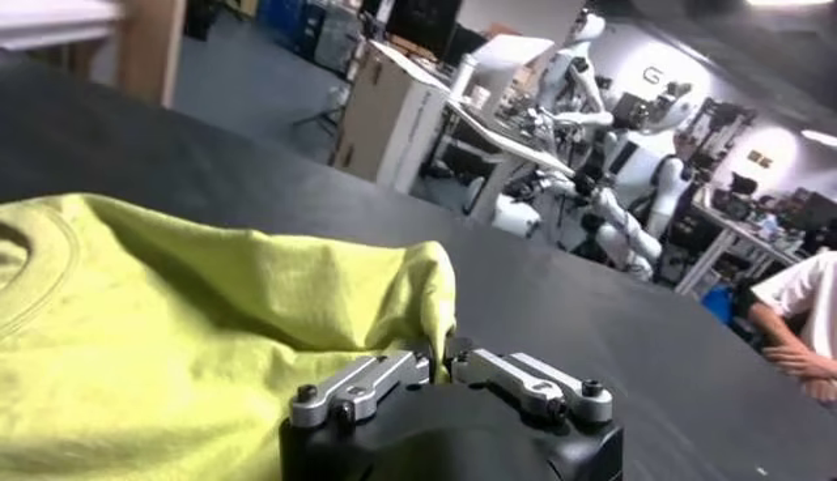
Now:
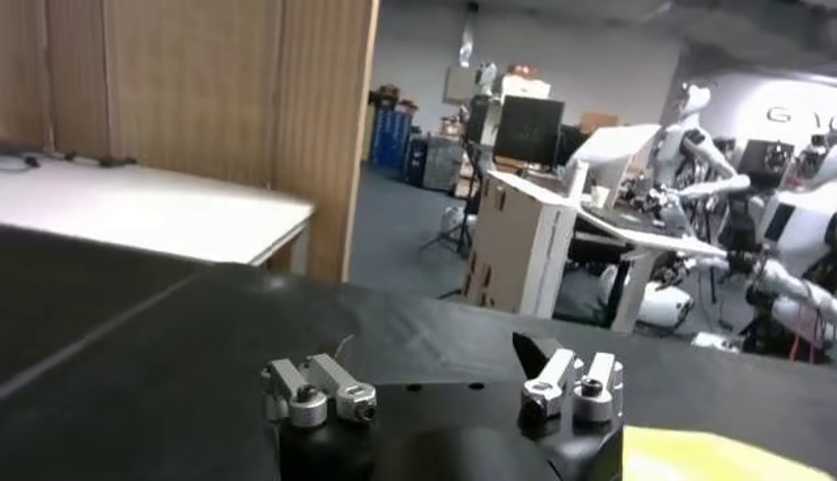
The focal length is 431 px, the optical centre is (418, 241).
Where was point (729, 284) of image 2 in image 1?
[574, 213]
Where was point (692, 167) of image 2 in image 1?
[571, 97]
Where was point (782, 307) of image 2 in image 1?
[604, 231]
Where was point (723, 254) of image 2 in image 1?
[570, 172]
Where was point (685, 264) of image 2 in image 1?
[541, 184]
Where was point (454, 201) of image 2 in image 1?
[342, 83]
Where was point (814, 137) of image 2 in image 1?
[669, 85]
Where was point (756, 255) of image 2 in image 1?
[596, 181]
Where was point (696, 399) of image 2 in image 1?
[494, 272]
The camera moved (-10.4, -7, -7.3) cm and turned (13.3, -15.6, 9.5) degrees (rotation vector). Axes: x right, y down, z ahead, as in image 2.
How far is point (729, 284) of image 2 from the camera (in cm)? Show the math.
Same point in image 1: (574, 213)
Lens distortion: small
Corrected for the turn = (574, 213) rotated by (-13.3, 15.6, -9.5) degrees = (727, 277)
Disparity in y = 277 − 284 = -7 px, too small to triangulate
Estimated depth ≈ 410.9 cm
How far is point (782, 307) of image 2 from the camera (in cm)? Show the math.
Same point in image 1: (604, 231)
Lens distortion: small
Corrected for the turn = (604, 231) rotated by (-13.3, 15.6, -9.5) degrees = (774, 292)
Disparity in y = 292 − 307 = -15 px
Pixels from centre = 292 − 241 = 51 px
Depth = (focal length × move down − pixels from centre × move ahead) ÷ disparity = (431 × (-7) − 51 × (-7.3)) ÷ (-15) = (-3017 − (-372.3)) ÷ (-15) = -2644.7 ÷ (-15) = 176.3 cm
